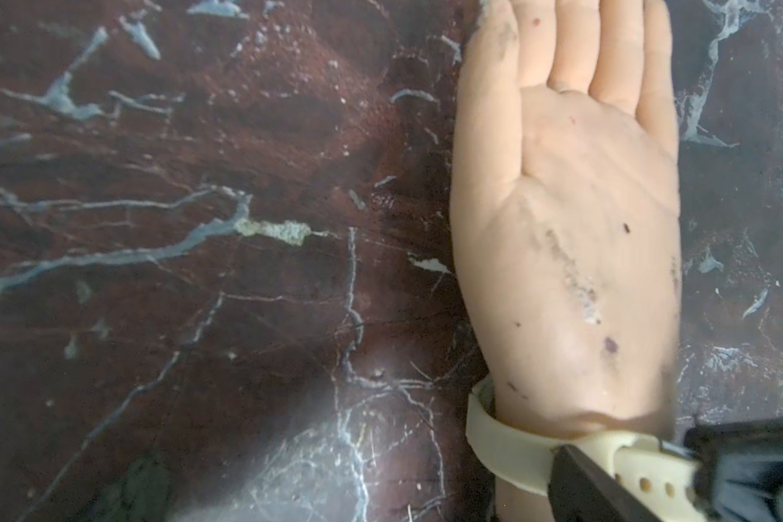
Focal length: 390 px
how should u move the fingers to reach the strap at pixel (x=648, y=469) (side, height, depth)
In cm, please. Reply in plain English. You'd move 7 centimetres to the right, 0 centimetres down and 0 centimetres back.
